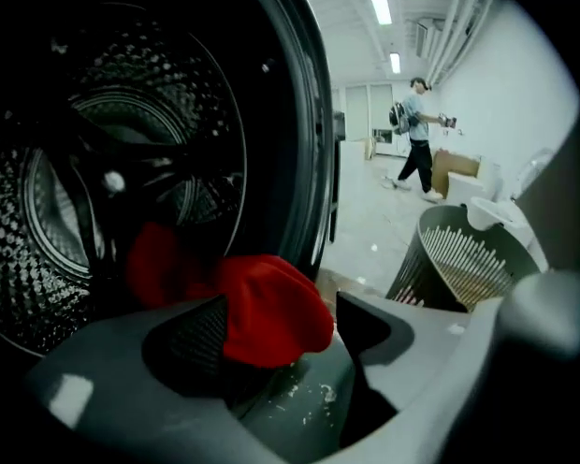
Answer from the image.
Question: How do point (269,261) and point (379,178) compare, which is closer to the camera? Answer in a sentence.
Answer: Checking point (269,261) against point (379,178), the one with less depth is point (269,261).

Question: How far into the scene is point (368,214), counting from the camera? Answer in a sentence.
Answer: Along the camera's viewing axis, point (368,214) is 52.6 inches out.

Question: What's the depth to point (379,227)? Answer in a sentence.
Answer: From where the picture was taken, point (379,227) is about 45.1 inches away.

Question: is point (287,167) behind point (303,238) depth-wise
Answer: no

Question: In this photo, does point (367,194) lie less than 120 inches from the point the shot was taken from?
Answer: yes

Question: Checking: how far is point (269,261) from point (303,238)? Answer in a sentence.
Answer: The Euclidean distance from point (269,261) to point (303,238) measures 2.9 inches.

